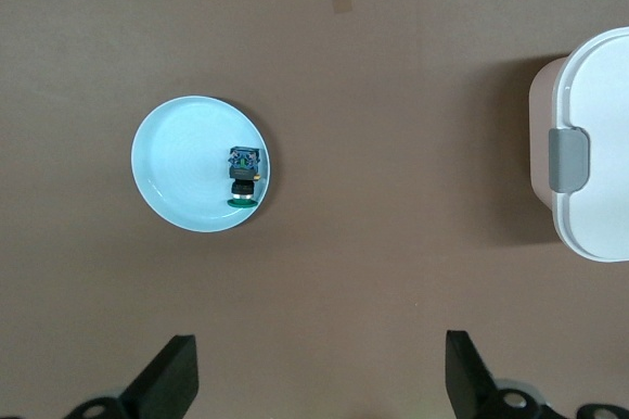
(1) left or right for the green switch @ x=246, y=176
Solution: left
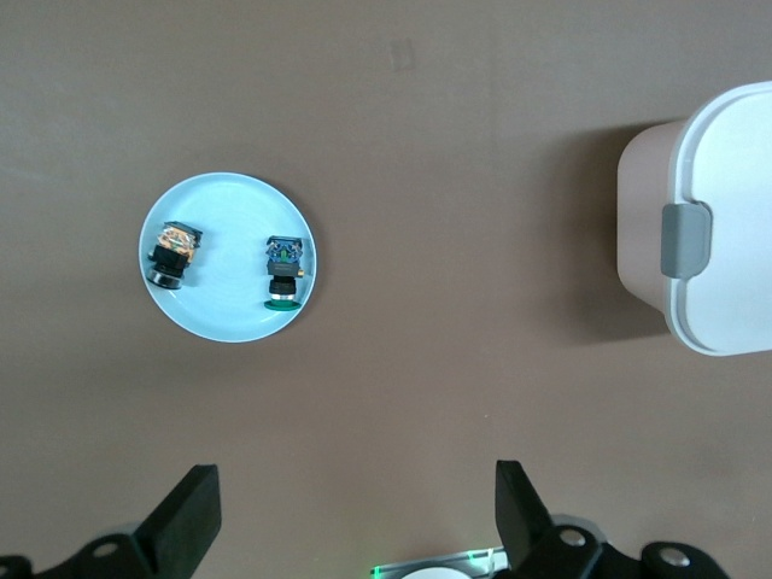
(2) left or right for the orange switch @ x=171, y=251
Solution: left
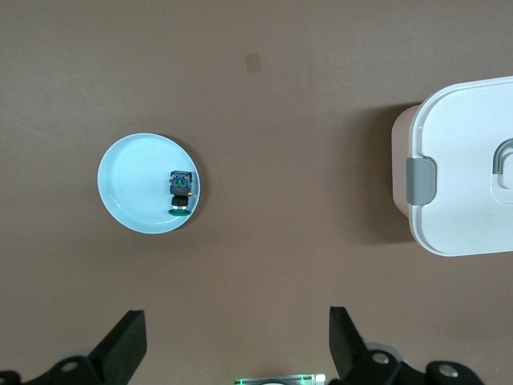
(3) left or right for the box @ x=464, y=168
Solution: right
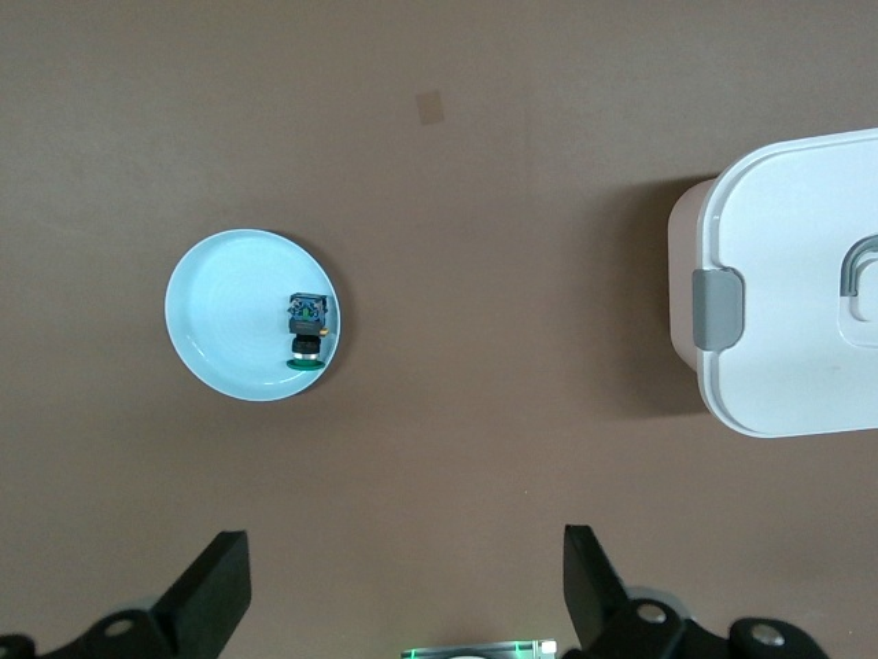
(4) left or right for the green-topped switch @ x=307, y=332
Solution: left
